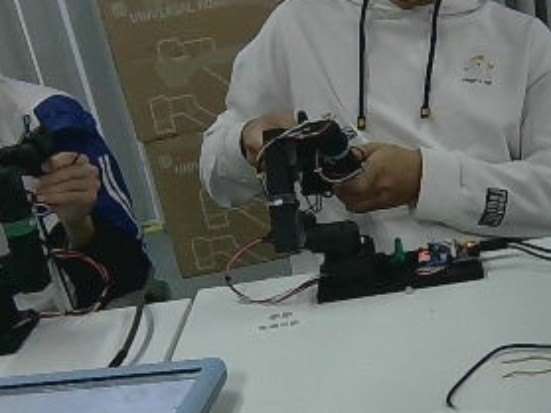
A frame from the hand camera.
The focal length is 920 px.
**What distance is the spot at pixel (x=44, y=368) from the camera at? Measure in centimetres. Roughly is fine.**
106

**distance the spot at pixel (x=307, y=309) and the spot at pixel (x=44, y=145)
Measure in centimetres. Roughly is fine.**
38

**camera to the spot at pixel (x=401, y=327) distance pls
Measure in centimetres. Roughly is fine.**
98

